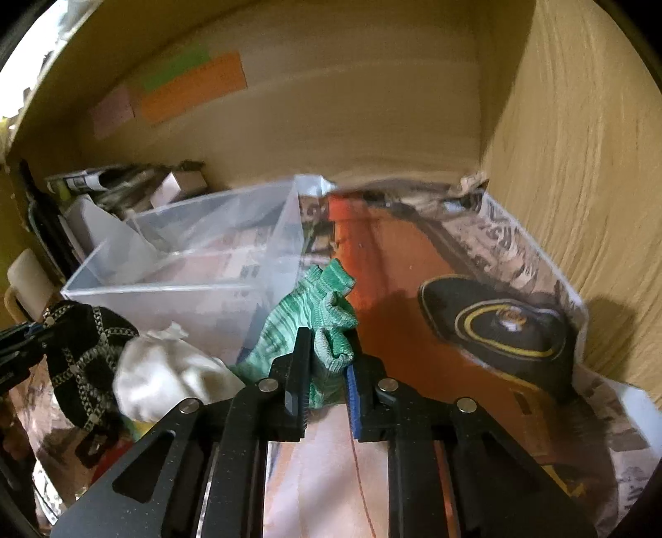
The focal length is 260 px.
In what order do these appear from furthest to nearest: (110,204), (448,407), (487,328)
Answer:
(110,204)
(487,328)
(448,407)

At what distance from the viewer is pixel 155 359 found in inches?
4.01

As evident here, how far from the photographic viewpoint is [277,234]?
17.6 centimetres

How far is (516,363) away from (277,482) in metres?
0.167

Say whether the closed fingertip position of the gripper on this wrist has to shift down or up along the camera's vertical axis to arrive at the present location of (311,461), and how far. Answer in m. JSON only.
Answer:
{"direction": "down", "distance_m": 0.062}

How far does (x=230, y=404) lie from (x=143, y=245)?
0.377 meters

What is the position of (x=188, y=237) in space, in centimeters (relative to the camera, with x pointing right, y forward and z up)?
(-19.5, 32.5, 5.2)

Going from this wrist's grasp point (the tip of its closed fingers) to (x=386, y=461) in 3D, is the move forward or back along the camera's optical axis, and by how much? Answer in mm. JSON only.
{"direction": "back", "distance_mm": 28}

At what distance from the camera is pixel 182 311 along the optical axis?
0.162 metres

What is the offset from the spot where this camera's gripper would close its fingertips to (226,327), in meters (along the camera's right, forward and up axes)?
(-0.071, 0.041, -0.001)

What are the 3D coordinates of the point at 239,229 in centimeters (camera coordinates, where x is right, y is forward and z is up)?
(-11.7, 33.3, 6.1)

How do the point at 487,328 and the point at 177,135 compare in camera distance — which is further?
the point at 177,135

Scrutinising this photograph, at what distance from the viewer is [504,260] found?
218 mm

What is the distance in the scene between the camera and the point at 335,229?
12.01 inches

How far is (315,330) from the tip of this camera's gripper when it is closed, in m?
0.021

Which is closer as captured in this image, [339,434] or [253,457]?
[253,457]

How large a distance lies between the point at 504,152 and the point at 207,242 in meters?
0.392

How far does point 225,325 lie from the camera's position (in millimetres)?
169

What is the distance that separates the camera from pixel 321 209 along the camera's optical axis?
0.354 meters

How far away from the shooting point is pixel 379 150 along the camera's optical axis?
0.317 meters

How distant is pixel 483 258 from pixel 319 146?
256 mm

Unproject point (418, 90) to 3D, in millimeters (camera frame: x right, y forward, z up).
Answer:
(119, 248, 234)

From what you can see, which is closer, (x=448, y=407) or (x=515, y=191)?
(x=448, y=407)

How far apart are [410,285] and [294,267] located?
104 millimetres

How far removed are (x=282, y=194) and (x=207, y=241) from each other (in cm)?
13.8

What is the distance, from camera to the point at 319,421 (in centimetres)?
13.0

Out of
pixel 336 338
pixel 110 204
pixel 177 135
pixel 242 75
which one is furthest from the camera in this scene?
pixel 177 135
